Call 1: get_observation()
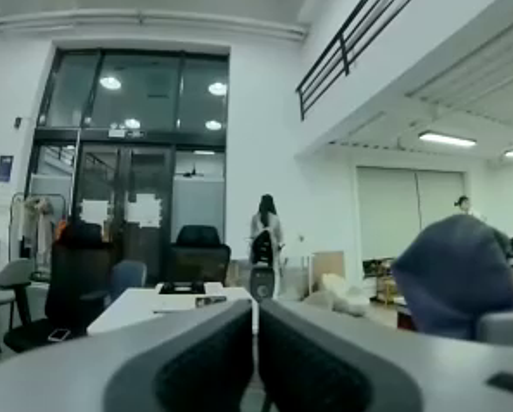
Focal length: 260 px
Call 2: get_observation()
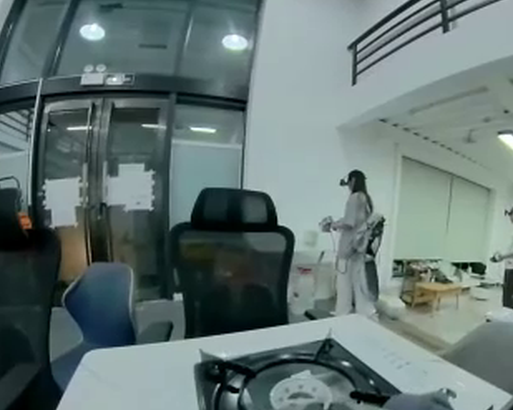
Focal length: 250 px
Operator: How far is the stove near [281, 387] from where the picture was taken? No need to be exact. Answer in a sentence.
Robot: The estimated depth of the stove near [281, 387] from the camera is 23 cm.
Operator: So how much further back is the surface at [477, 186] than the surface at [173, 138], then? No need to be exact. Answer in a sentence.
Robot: From the camera, the surface at [477, 186] is more distant than the surface at [173, 138] by 102 cm.
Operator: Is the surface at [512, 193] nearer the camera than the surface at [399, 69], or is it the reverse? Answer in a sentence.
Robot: Of the surface at [512, 193] and the surface at [399, 69], the lower depth value goes to the surface at [399, 69].
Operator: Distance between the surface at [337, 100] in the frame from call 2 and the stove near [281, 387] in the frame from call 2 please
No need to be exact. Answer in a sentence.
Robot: The real-world distance between the surface at [337, 100] in the frame from call 2 and the stove near [281, 387] in the frame from call 2 is approximately 378 cm.
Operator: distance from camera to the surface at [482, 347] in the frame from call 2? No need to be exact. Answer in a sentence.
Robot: The surface at [482, 347] in the frame from call 2 sits 45 cm from the camera.
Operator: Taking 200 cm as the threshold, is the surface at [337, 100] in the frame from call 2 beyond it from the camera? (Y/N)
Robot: Y.
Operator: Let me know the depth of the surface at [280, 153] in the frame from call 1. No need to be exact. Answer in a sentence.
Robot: The photo places the surface at [280, 153] in the frame from call 1 at a depth of 440 cm.
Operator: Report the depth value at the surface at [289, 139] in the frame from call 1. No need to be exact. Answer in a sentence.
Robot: The depth at the surface at [289, 139] in the frame from call 1 is 445 cm.
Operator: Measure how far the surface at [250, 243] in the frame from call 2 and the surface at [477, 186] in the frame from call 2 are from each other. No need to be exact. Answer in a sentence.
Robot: The surface at [250, 243] in the frame from call 2 and the surface at [477, 186] in the frame from call 2 are 571 cm apart.
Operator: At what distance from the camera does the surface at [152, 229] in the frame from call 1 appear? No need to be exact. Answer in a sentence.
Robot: In camera coordinates, the surface at [152, 229] in the frame from call 1 has a depth of 408 cm.
